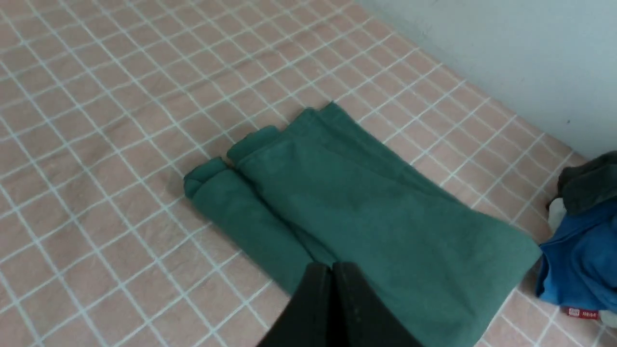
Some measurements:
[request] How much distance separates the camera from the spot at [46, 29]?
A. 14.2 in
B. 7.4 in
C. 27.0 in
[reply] C
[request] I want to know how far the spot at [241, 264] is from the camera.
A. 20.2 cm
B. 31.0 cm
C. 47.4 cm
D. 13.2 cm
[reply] C
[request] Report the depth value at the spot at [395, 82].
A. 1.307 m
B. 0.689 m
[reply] B
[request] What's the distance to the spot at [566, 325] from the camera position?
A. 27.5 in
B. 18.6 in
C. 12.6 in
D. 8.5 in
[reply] B
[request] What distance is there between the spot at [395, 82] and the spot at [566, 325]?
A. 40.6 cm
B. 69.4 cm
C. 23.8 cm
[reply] A
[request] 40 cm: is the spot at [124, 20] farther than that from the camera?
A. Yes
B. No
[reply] A
